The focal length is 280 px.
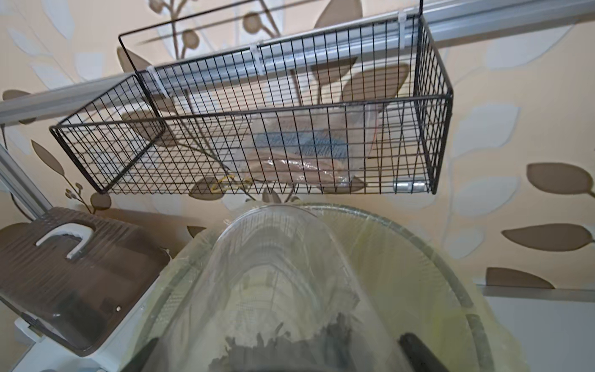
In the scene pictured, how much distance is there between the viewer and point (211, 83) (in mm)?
389

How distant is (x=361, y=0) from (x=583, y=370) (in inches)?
20.57

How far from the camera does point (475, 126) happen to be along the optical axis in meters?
0.380

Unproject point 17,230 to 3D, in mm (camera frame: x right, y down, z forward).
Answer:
(-690, 101, 646)

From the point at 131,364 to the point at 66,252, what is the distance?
55.8cm

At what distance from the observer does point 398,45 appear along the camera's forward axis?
327 millimetres

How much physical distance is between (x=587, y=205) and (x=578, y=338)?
17.8 cm

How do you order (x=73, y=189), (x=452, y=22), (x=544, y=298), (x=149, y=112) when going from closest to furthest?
(x=452, y=22), (x=149, y=112), (x=544, y=298), (x=73, y=189)

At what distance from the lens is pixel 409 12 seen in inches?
12.70

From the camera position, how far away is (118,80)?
418 millimetres

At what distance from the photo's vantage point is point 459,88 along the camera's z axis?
360 millimetres

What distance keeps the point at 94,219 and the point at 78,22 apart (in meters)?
0.332

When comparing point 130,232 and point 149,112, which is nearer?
point 149,112

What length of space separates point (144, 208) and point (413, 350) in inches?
24.60

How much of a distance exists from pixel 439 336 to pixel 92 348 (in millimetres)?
468

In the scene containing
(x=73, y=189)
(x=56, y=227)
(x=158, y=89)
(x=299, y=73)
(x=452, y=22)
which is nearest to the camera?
(x=452, y=22)

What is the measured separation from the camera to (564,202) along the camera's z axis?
0.410 metres

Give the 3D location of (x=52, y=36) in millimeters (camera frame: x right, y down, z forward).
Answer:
(-384, -217, 421)

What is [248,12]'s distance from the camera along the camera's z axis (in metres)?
0.350

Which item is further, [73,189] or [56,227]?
[73,189]

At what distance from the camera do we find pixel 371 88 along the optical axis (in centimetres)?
36.9

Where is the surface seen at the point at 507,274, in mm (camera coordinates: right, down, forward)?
(343, 137, 493)

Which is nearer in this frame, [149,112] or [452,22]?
[452,22]
